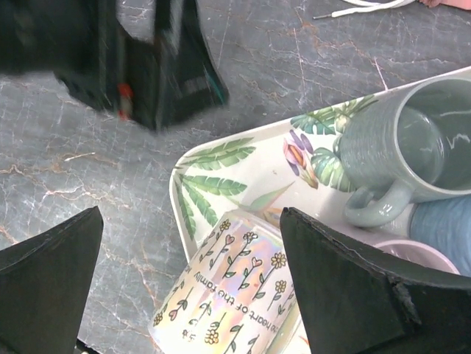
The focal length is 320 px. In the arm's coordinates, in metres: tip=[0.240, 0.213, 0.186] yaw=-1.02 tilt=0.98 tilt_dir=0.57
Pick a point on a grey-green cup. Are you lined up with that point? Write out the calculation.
Grey-green cup: pixel (423, 143)
Spot straight below the gripper: (198, 209)
Offset right in the image ≈ 0.218 m
Offset up in the image ≈ 0.063 m
Image right, in the arm's axes = (cos(yaw), sin(yaw)) = (cos(-1.02), sin(-1.02)) = (0.523, -0.852)
Image up, in the arm's axes = (-sin(yaw), cos(yaw)) = (0.852, 0.523)
Move = offset right × image right + offset up × image up = 0.218 × (0.523, -0.852) + 0.063 × (0.852, 0.523) = (0.168, -0.153) m
New position = tip + move = (0.240, 0.213) + (0.168, -0.153) = (0.408, 0.060) m
Distance to move = √(0.168² + (-0.153)²) = 0.227 m
Lined up (within 0.02 m)? 0.227 ≥ 0.02, so no
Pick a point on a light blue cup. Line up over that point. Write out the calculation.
Light blue cup: pixel (458, 224)
Spot straight below the gripper: (198, 209)
Offset right in the image ≈ 0.211 m
Offset up in the image ≈ -0.012 m
Image right, in the arm's axes = (cos(yaw), sin(yaw)) = (cos(-1.02), sin(-1.02)) = (0.523, -0.852)
Image up, in the arm's axes = (-sin(yaw), cos(yaw)) = (0.852, 0.523)
Move = offset right × image right + offset up × image up = 0.211 × (0.523, -0.852) + (-0.012) × (0.852, 0.523) = (0.100, -0.186) m
New position = tip + move = (0.240, 0.213) + (0.100, -0.186) = (0.340, 0.027) m
Distance to move = √(0.100² + (-0.186)²) = 0.211 m
Lined up before moving (within 0.02 m)? 0.211 ≥ 0.02, so no
